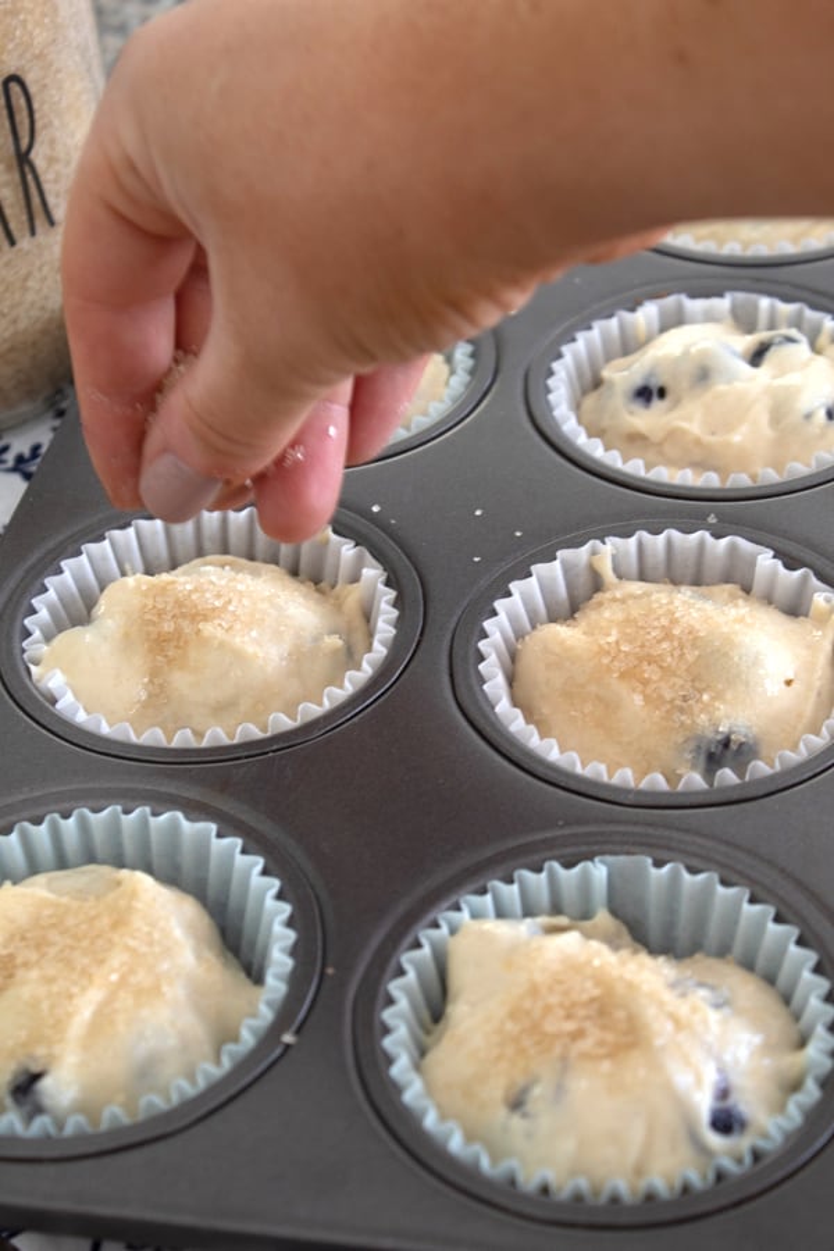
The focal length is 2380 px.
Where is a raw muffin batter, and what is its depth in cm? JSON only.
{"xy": [606, 1051], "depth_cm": 34.6}
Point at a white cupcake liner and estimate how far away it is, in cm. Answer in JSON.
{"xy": [174, 553], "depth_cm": 46.3}
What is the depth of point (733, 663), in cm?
41.5
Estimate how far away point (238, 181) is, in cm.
29.0
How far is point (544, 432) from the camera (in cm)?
46.0
